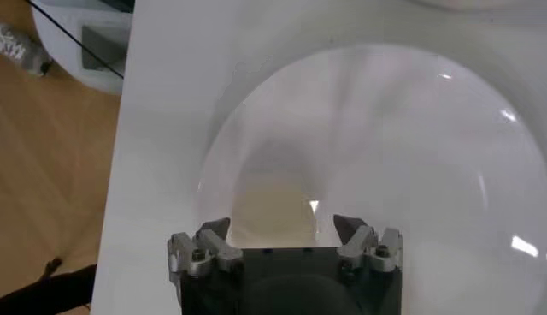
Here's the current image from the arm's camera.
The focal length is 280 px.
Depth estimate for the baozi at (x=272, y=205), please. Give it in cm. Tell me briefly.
Close to 27.2 centimetres.
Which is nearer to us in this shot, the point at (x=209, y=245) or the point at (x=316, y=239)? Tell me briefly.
The point at (x=209, y=245) is closest.
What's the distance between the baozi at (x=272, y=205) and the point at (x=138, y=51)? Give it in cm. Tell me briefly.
Best guess: 20.4 centimetres.
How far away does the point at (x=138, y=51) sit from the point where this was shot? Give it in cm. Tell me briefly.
28.2 centimetres or so.
